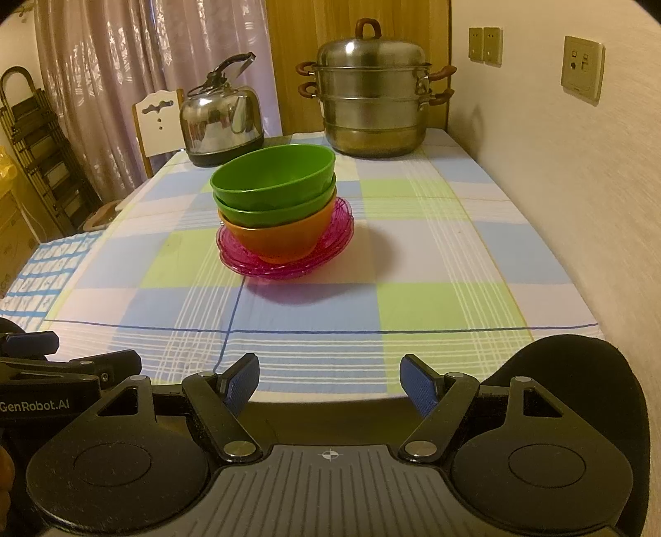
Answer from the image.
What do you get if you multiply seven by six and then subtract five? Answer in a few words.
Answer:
Thirty-seven
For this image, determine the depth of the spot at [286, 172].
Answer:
39.5 centimeters
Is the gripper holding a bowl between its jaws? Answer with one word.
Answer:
No
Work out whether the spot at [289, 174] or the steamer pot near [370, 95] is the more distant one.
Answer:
the steamer pot near [370, 95]
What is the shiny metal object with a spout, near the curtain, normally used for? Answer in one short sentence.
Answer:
It is used for boiling water.
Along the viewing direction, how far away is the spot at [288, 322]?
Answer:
34.2 centimeters
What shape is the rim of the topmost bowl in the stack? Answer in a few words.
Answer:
Round, like a circle
